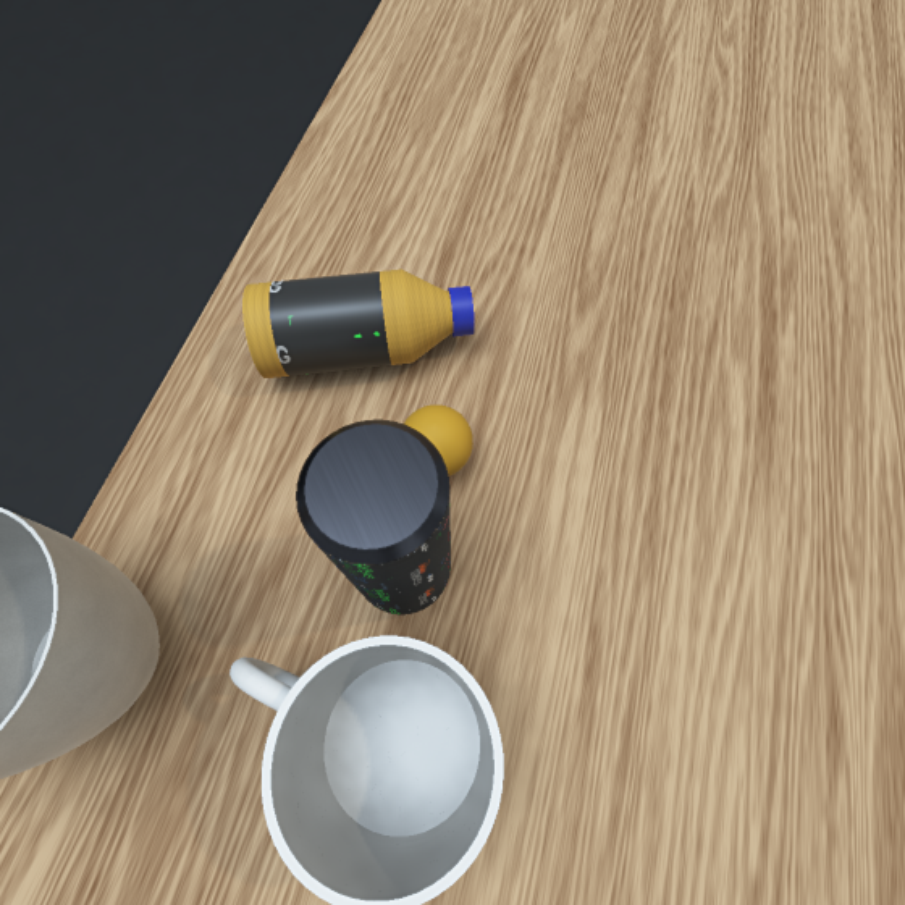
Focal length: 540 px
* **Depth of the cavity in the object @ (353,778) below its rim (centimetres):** 8.1
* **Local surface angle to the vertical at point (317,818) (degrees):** 1
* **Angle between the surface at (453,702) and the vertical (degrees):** 90
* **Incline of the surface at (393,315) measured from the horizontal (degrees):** 35
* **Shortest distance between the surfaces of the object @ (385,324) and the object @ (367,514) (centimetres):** 9.5
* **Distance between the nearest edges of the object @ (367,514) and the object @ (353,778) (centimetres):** 1.8
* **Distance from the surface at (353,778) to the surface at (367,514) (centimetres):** 16.1
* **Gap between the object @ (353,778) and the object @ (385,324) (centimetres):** 16.4
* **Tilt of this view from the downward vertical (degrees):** 24
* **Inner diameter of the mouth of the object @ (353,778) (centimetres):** 8.0
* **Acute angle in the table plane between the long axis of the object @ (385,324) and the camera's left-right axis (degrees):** 7
